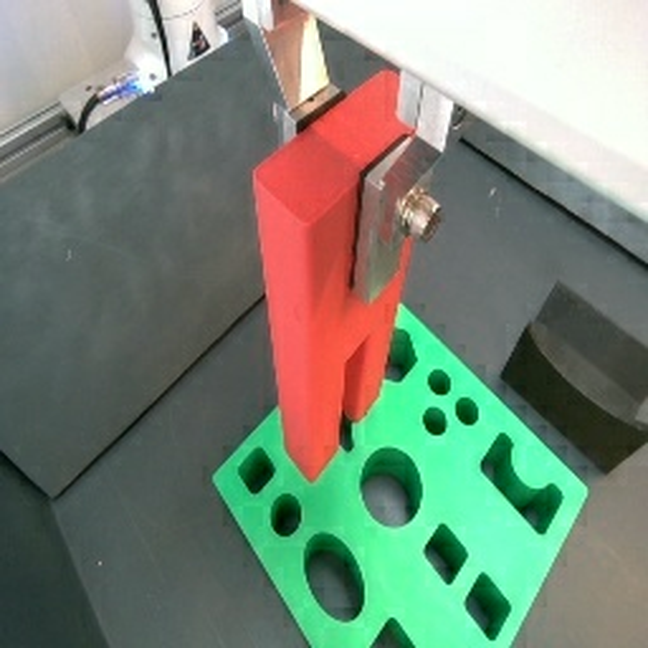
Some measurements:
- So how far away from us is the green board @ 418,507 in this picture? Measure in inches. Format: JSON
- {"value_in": 13.2}
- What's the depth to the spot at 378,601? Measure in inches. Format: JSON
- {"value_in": 11.9}
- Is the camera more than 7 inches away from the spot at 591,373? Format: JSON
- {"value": true}
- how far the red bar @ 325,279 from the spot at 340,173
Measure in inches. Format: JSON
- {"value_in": 1.0}
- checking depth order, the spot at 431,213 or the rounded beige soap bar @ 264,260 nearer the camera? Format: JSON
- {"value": null}
